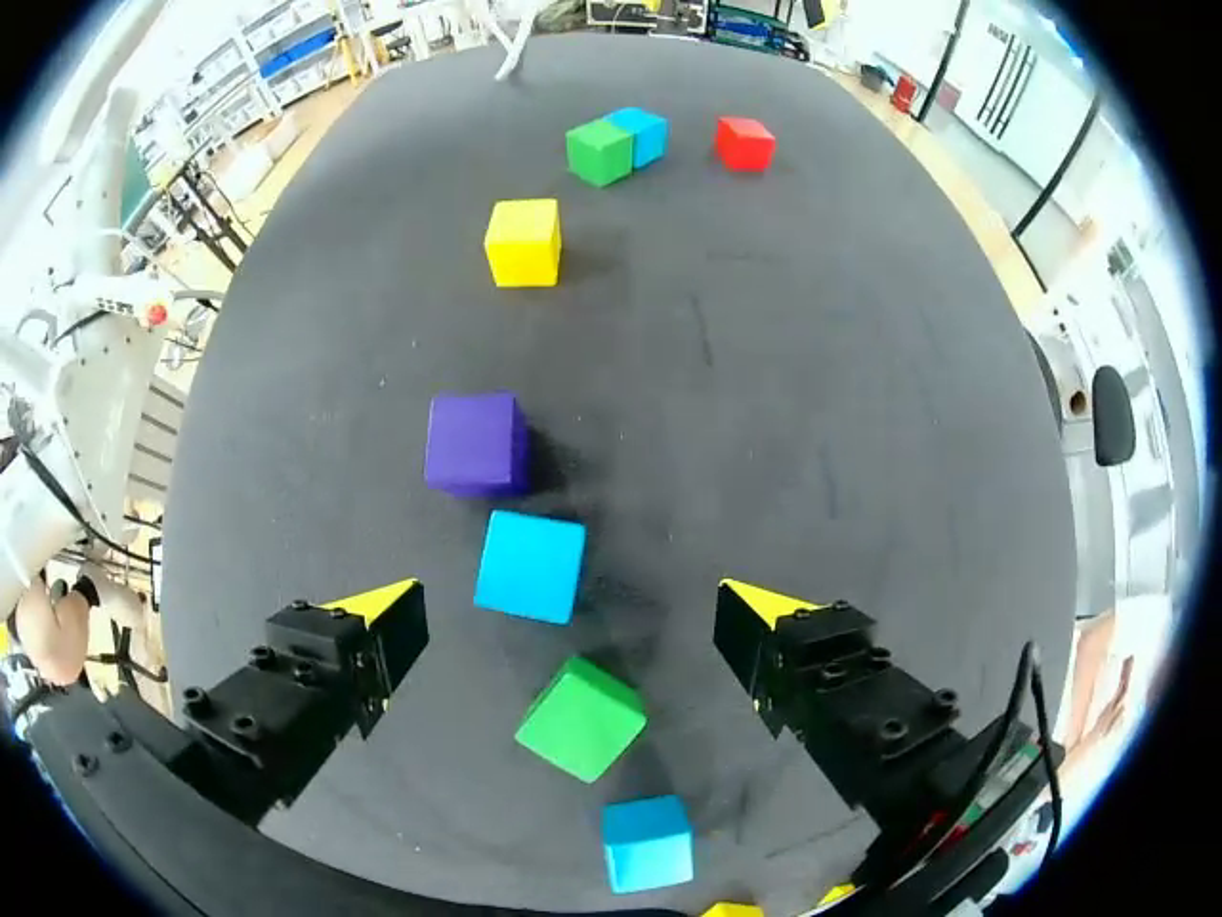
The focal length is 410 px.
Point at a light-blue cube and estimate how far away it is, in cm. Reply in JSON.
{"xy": [531, 566], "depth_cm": 11.6}
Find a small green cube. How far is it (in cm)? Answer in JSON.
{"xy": [583, 717], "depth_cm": 10.1}
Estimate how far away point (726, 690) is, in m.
0.127
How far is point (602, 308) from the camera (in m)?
0.180
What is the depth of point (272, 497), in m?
0.155
